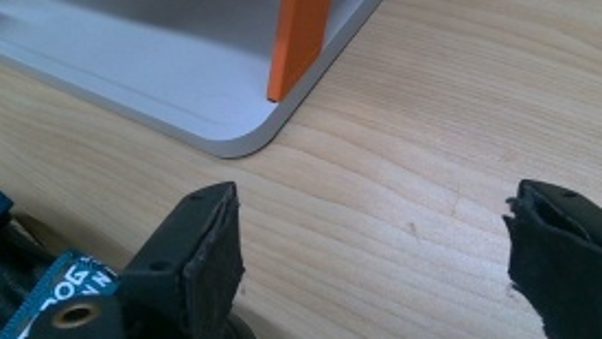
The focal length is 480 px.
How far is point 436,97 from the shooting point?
22.1cm

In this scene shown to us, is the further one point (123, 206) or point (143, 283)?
point (123, 206)

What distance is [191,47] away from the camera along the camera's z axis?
0.259m

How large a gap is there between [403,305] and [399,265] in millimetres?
15

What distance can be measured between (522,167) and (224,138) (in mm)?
128

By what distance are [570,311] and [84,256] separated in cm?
11.6

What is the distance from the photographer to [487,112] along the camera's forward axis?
210mm

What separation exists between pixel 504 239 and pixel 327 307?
0.235 feet

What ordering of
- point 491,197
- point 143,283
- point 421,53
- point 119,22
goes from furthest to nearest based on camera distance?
1. point 119,22
2. point 421,53
3. point 491,197
4. point 143,283

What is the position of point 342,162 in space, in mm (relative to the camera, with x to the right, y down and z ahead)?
(19, -3, 210)

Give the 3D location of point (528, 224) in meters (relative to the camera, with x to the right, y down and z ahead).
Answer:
(0.045, 0.011, 0.091)

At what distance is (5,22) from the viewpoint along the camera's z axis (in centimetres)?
31.2

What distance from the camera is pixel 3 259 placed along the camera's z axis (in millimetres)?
179

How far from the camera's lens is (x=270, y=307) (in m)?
0.179

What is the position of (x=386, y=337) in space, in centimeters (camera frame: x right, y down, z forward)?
(3.0, 5.9, 16.4)

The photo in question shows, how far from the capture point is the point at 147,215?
215mm

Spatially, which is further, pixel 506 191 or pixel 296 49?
pixel 296 49

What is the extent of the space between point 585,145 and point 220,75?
0.170 metres

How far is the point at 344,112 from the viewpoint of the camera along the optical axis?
0.742 ft

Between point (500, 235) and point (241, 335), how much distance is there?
10.2cm

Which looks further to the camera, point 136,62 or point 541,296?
point 136,62

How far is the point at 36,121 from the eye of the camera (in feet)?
0.873

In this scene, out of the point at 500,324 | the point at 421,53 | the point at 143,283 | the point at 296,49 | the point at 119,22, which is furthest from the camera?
the point at 119,22
